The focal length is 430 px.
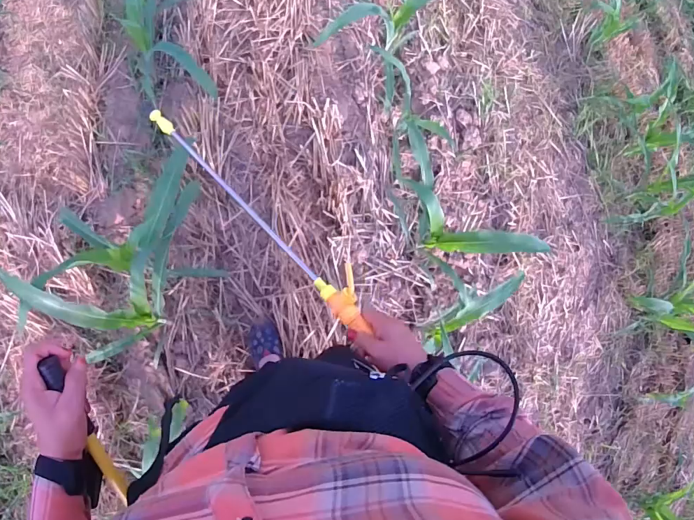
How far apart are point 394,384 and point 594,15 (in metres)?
1.881

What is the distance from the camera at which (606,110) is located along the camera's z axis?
4.931ft

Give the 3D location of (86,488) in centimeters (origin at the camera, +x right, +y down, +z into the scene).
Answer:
(-25.2, 23.3, 32.7)

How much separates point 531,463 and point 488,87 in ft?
4.226

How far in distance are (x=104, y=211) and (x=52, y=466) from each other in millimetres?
951

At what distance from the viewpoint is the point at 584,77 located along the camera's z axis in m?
1.406

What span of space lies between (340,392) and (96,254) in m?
0.764

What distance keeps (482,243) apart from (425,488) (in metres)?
0.838

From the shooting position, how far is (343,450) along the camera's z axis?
300mm

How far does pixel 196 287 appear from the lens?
3.640ft

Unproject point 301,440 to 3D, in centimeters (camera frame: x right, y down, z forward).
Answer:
(-3.1, 13.7, 30.5)

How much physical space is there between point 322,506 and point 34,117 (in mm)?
1462

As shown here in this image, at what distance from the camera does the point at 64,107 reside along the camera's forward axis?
1077 mm

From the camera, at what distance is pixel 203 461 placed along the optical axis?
0.964 feet

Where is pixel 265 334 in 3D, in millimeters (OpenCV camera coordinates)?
(-228, 210, 1186)

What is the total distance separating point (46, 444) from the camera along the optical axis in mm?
294

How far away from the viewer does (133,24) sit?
90.0 centimetres

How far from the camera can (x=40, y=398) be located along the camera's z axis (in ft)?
0.964
